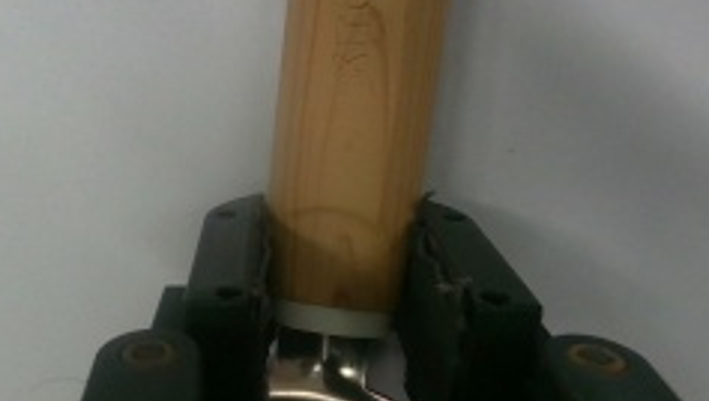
[request] Which sits closer to the camera, the point at (605,333) or the ladle @ (360,61), in this frame? Answer in JSON.
[reply] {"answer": "ladle @ (360,61)"}
[request] State how much farther from the camera the point at (599,40) is than the point at (339,76). Measure in cm. Answer in JSON.
[reply] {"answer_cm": 2.9}
[request] Tell me the distance from the viewpoint to the point at (533,43). Measure in cm. Answer in JSON.
[reply] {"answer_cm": 11.3}
[request] How far off is the point at (172,390) from whoever took this picture? Measure in cm. Answer in JSON.
[reply] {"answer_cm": 6.3}
[request] Estimate the camera's range to the point at (480,372). Measure in cm. Answer in JSON.
[reply] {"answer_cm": 7.6}
[request] Checking: how far is the point at (545,384) from my camera right now? Measure in cm. Answer in JSON.
[reply] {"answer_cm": 7.2}
[request] How far from the point at (533,43) is the ladle @ (360,61)? Measure in cm. Answer in JSON.
[reply] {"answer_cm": 4.1}
